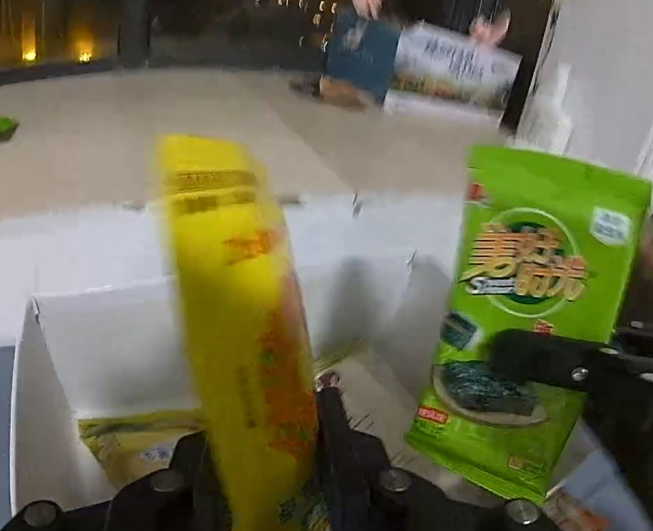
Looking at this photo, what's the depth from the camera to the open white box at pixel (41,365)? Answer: I'd say 0.201 metres.
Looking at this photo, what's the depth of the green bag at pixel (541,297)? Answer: I'd say 0.145 metres.
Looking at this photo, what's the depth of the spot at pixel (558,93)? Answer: I'd say 0.652 metres.
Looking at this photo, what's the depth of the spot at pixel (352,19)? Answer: I'd say 0.691 metres.
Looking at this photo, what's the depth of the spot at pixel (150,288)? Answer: I'd say 0.238 metres.
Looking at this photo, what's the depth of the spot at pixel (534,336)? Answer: I'd say 0.143 metres.
